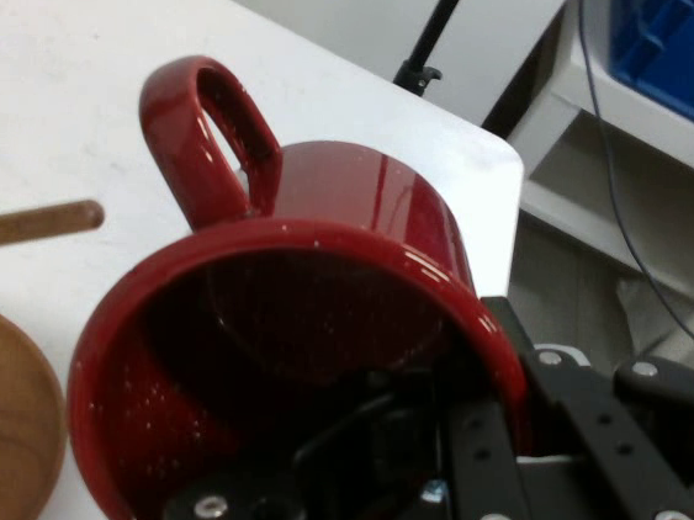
Is the spot at pixel (x=148, y=356) in excess of 22 centimetres from the lens? True or false?
False.
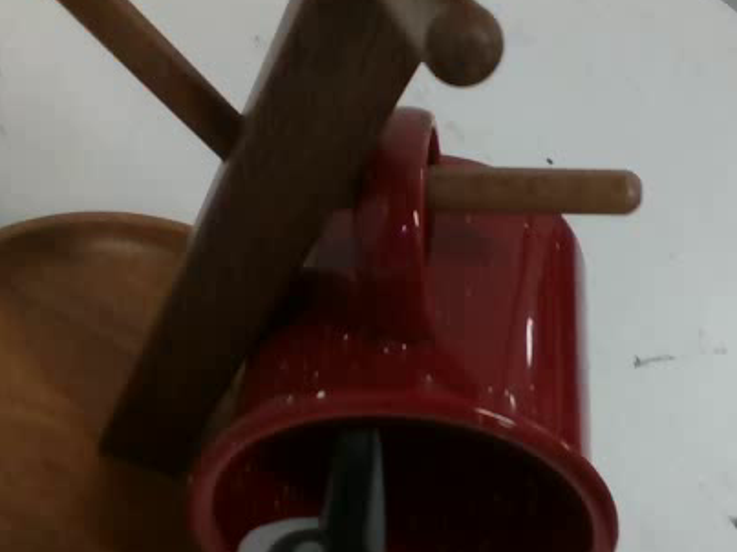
Is the spot at pixel (x=715, y=318) in excess of 30 centimetres from the lens? True or false?
True.
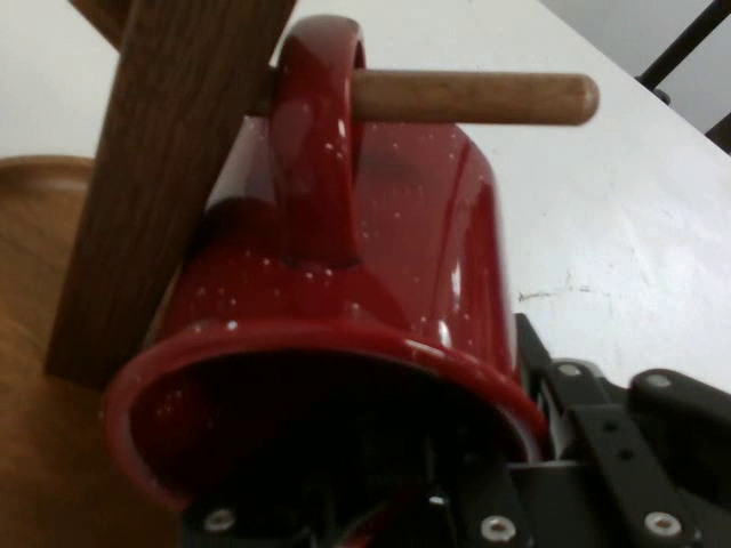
Is the spot at pixel (x=701, y=364) in excess of 19 centimetres from the lens? True or false?
True.
